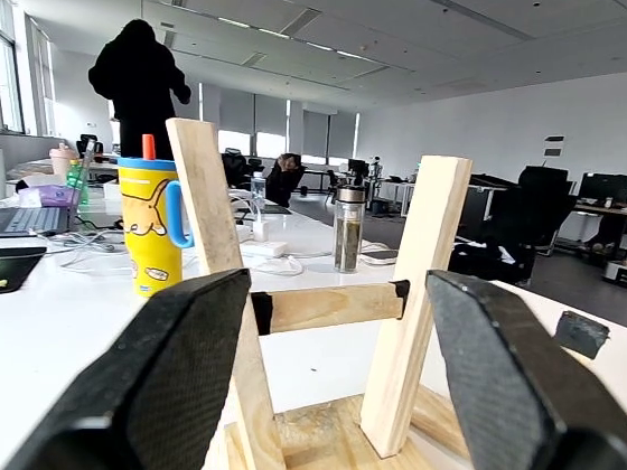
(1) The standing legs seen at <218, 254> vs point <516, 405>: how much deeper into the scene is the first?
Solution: About 0.120 meters
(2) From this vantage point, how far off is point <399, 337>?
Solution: About 0.233 meters
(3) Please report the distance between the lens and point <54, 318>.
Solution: About 0.454 meters
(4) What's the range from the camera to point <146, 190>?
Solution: About 0.502 meters
